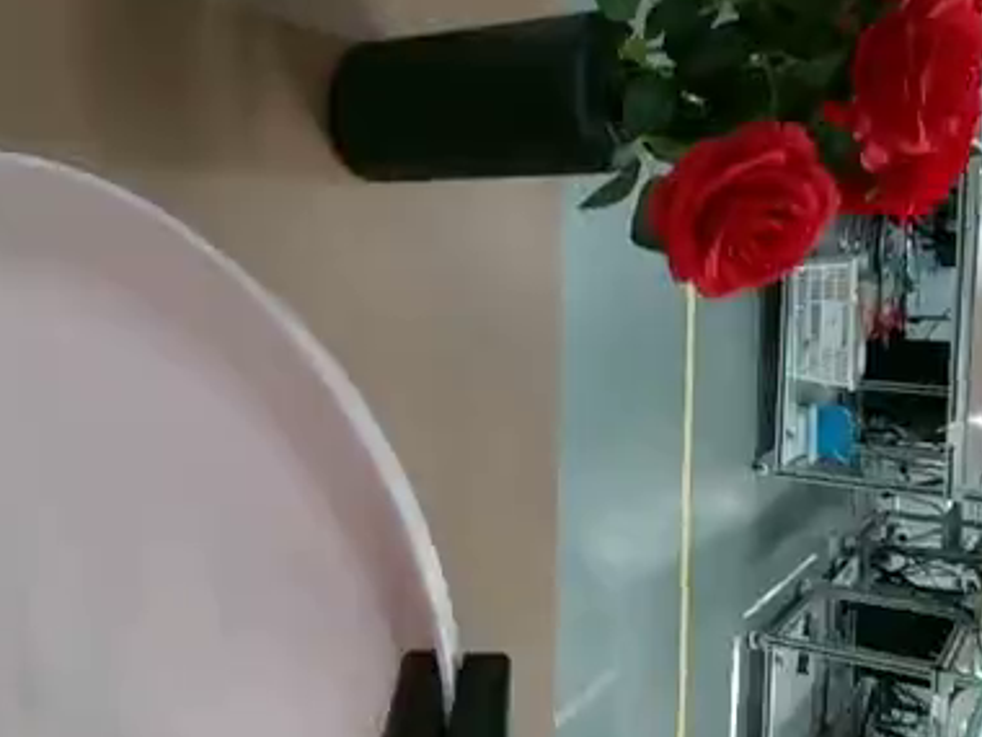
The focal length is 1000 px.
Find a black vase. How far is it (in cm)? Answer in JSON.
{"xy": [505, 99], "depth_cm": 58.3}
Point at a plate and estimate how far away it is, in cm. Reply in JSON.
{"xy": [58, 539], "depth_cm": 18.5}
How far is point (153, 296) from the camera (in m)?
0.166
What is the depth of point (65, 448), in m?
0.181
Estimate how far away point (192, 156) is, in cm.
56.2
